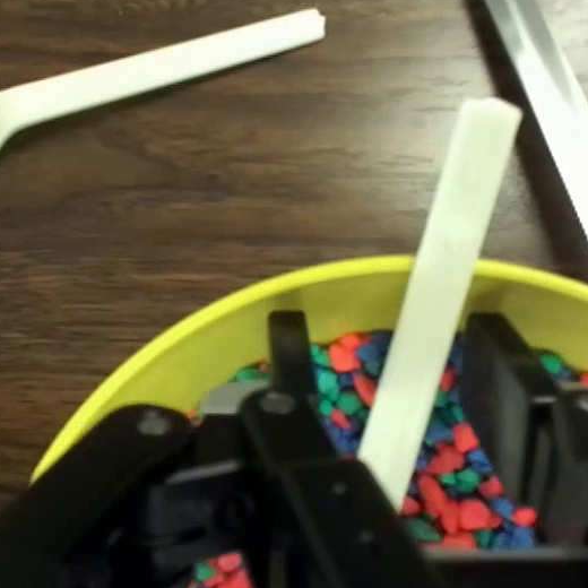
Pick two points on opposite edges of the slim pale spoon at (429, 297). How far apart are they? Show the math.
Real size ≈ 1.2 cm
Endpoints: (405, 290), (464, 308)
Size in pixels = sqrt((464 - 405)^2 + (308 - 290)^2) = 62 px
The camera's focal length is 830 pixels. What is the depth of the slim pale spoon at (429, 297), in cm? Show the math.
Distance = focal length * real size / size in pixels = 830 * 1.2 / 62 = 16.1 cm
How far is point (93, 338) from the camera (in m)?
0.234
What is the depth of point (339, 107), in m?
0.231
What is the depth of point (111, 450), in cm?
11.3
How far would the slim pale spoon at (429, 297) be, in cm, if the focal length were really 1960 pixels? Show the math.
Distance = focal length * real size / size in pixels = 1960 * 1.2 / 62 = 37.9 cm
